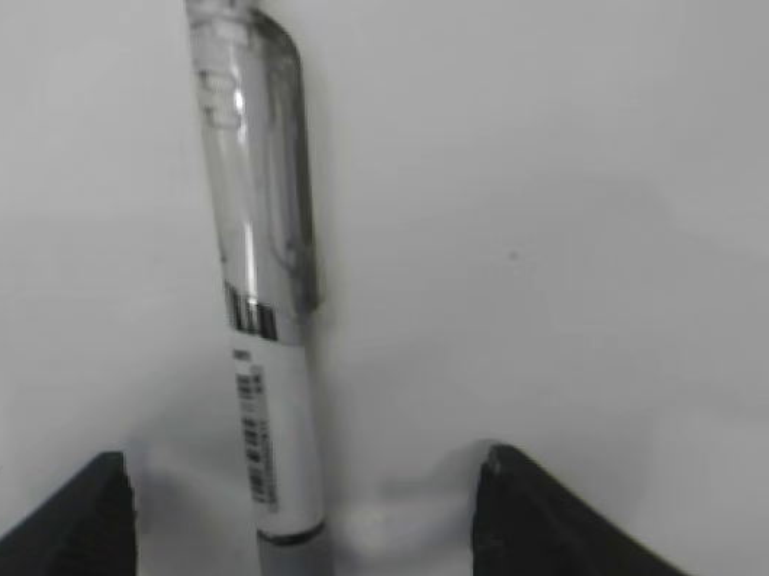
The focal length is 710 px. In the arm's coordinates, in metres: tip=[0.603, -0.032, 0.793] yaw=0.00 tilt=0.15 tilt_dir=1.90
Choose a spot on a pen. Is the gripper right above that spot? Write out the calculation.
Pen: pixel (269, 364)
Where the gripper would land: (300, 470)
Offset right in the picture ≈ -0.005 m
Offset up in the picture ≈ 0.021 m
Picture right, in the arm's axes = (cos(yaw), sin(yaw)) = (cos(0.00), sin(0.00)) = (1.000, 0.000)
Picture up, in the arm's axes = (-sin(yaw), cos(yaw)) = (0.000, 1.000)
Move = offset right × picture right + offset up × picture up = -0.005 × (1.000, 0.000) + 0.021 × (0.000, 1.000) = (-0.005, 0.021) m
Target = tip + move = (0.603, -0.032) + (-0.005, 0.021) = (0.598, -0.011) m
Distance to move = √((-0.005)² + 0.021²) = 0.022 m
Lined up (within 0.02 m)? 0.022 ≥ 0.02, so no
